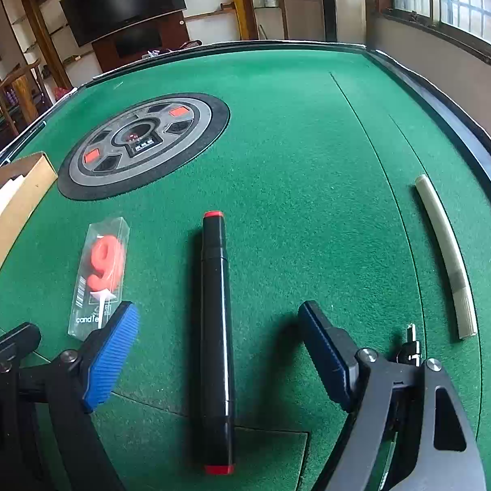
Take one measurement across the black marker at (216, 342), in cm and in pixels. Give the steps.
Actual size ≈ 1.5 cm
Endpoints: (199, 343), (232, 342)
Size in the image = √((232 - 199)² + (343 - 342)²) = 33 px
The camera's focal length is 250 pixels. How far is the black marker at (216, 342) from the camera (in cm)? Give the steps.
Depth = focal length · actual size / size in the image = 250 · 1.5 / 33 = 11.4 cm
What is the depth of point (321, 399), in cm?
9.3
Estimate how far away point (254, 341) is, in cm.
11.8
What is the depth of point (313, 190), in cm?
17.0
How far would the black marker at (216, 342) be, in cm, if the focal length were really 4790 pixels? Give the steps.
Depth = focal length · actual size / size in the image = 4790 · 1.5 / 33 = 217.7 cm
